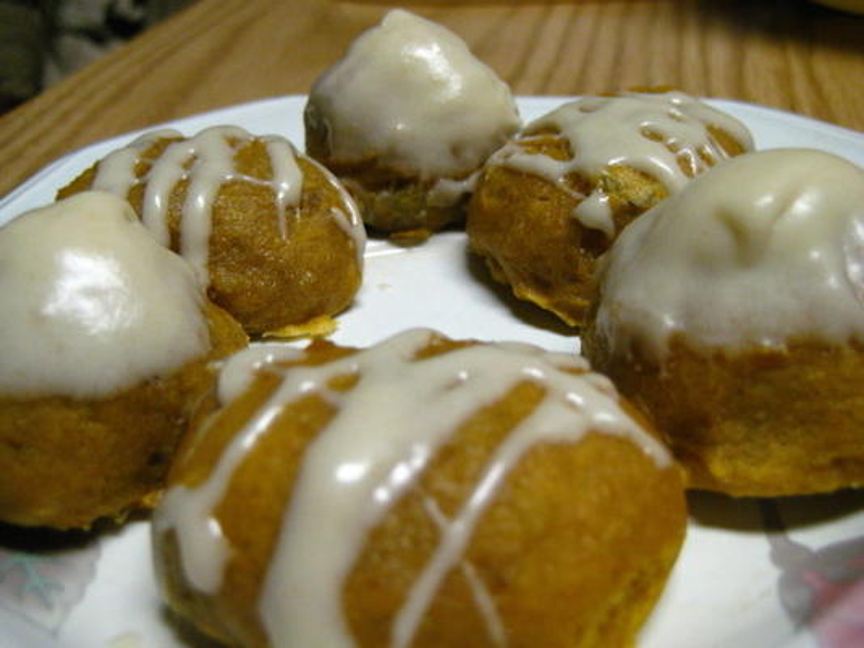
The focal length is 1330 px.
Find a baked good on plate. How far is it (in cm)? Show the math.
Position in the image: (243, 221)
Endpoints: (120, 149), (356, 289)
Size in the image = √((356 - 120)² + (289 - 149)²) = 274 px
Real size ≈ 5.6 cm
Depth = focal length · real size / size in the image = 1330 · 5.6 / 274 = 27.2 cm
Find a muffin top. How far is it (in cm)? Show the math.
Position in the image: (209, 182)
Endpoints: (96, 172), (351, 201)
Size in the image = √((351 - 96)² + (201 - 172)²) = 257 px
Real size ≈ 5.3 cm
Depth = focal length · real size / size in the image = 1330 · 5.3 / 257 = 27.4 cm
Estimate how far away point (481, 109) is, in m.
0.307
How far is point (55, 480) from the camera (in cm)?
22.5
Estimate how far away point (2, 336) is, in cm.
22.2
